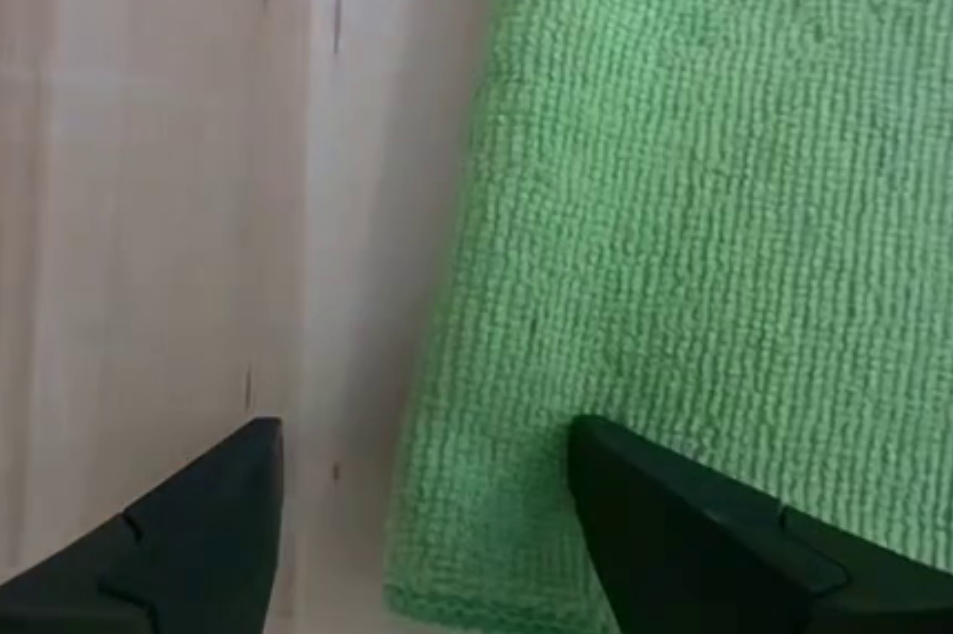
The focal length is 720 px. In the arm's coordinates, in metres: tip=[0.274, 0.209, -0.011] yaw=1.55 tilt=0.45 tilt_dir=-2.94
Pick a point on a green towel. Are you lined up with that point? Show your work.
Green towel: at (772, 260)
Spot straight below the gripper: (446, 444)
Offset right in the image ≈ 0.048 m
Offset up in the image ≈ 0.027 m
Image right, in the arm's axes = (cos(yaw), sin(yaw)) = (cos(1.55), sin(1.55)) = (0.021, 1.000)
Image up, in the arm's axes = (-sin(yaw), cos(yaw)) = (-1.000, 0.021)
Move = offset right * image right + offset up * image up = 0.048 * (0.021, 1.000) + 0.027 * (-1.000, 0.021) = (-0.026, 0.049) m
New position = tip + move = (0.274, 0.209) + (-0.026, 0.049) = (0.248, 0.258) m
Distance to move = sqrt((-0.026)^2 + 0.049^2) = 0.055 m
Lined up (within 0.02 m)? 0.055 >= 0.02, so no
